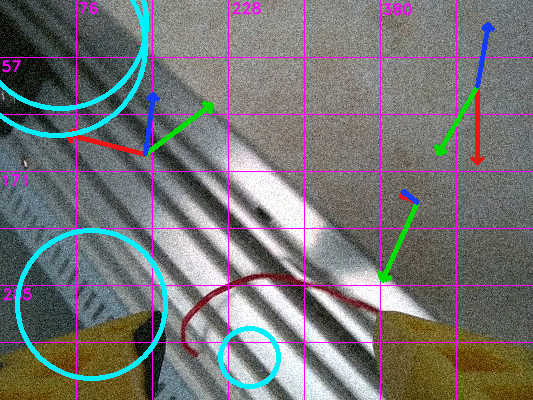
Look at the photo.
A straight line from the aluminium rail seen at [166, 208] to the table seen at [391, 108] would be 13.7 centimetres long.
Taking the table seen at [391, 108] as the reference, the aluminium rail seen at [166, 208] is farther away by 5.1 centimetres.
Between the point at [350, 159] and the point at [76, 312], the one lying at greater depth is the point at [76, 312].
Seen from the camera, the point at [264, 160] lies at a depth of 17.6 centimetres.
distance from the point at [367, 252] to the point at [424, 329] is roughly 8.0 centimetres
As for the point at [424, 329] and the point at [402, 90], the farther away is the point at [402, 90].
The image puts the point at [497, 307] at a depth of 13.7 centimetres.
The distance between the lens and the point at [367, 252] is 15.7 centimetres.
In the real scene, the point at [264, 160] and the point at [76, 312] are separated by 17.8 centimetres, point to point.
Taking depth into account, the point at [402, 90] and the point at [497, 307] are 10.2 centimetres apart.
